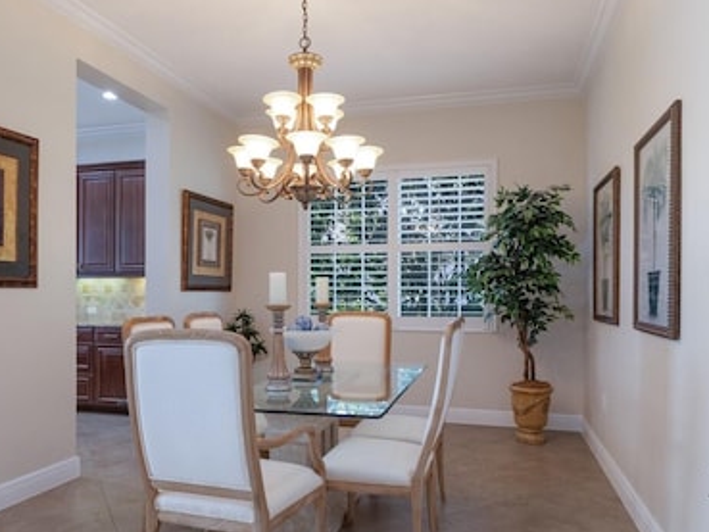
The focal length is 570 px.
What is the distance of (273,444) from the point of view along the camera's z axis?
2184mm

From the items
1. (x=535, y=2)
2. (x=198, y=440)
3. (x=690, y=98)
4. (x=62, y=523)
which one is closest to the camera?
(x=198, y=440)

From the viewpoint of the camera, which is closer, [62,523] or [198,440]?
[198,440]

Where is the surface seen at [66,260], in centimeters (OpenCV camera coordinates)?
(-180, -3, 355)

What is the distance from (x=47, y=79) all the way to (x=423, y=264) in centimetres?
327

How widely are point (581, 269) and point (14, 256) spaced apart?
163 inches

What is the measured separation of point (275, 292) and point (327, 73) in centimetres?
270

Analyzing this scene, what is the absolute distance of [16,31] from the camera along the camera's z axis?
323 centimetres

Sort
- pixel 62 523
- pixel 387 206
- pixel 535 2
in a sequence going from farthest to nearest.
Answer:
pixel 387 206 > pixel 535 2 > pixel 62 523

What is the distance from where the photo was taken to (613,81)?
373cm

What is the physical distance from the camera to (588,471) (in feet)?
12.1

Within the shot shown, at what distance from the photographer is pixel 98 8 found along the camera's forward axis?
361 cm

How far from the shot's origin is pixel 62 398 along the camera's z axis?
3.45 meters

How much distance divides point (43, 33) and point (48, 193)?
918 mm

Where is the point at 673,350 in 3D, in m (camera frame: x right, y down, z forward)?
(1.32, 0.35, 2.38)

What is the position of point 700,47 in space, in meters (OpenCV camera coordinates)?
(1.25, -0.79, 2.16)

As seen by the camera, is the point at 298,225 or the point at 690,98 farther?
the point at 298,225

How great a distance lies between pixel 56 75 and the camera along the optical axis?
3.51 m

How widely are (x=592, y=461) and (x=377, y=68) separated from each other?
3284 millimetres

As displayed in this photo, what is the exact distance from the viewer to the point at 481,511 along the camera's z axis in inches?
118

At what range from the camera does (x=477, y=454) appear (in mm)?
4093

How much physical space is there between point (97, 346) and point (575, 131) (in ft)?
15.8

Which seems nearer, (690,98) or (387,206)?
(690,98)
